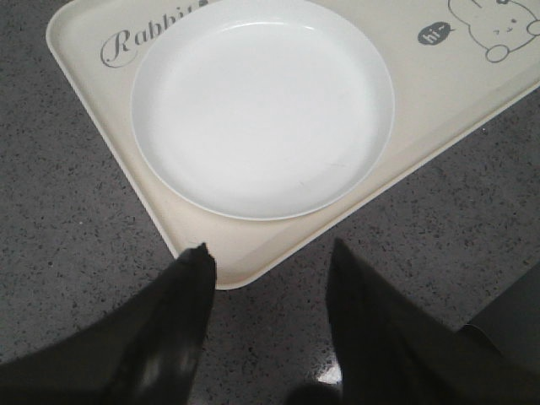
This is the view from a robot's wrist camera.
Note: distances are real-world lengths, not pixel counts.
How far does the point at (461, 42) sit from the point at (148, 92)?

24.8 centimeters

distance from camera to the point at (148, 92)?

30.3 centimeters

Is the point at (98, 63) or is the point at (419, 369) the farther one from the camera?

the point at (98, 63)

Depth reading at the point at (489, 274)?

26.5 centimeters

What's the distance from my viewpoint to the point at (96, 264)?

26.7 centimeters

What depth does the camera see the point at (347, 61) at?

32.2 centimeters

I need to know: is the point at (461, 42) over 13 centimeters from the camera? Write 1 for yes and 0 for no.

1

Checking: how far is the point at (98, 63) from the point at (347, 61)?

19.4 centimeters

